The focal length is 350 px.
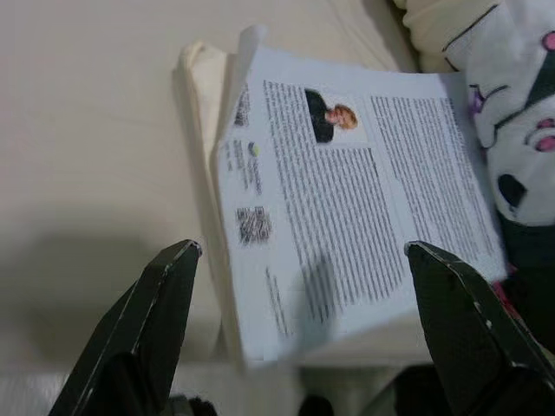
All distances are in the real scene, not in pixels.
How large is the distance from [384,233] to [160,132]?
0.128m

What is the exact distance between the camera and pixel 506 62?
8.54 inches

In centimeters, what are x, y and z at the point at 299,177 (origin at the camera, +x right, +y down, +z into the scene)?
(1.0, -1.5, 17.8)

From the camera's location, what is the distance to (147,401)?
0.072m

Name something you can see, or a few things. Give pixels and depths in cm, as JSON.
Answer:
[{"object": "booklet", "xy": [347, 209], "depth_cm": 18.6}]

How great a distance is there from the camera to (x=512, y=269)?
24.0 cm

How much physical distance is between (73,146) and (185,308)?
9.8 centimetres

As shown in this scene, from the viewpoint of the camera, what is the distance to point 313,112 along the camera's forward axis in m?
0.198

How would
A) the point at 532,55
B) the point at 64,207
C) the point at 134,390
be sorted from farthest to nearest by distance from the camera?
the point at 532,55
the point at 64,207
the point at 134,390

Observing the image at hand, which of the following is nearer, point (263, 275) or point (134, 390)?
point (134, 390)

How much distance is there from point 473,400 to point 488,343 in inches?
0.56

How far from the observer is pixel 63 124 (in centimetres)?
15.1

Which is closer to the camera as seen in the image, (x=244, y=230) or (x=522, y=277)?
(x=244, y=230)

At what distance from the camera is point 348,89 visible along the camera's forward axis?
0.220m

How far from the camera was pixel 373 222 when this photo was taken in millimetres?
193

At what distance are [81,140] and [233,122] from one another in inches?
2.67

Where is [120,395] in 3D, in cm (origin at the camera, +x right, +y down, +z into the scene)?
(-3.0, 3.6, 6.6)

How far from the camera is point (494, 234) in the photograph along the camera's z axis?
24.2 cm
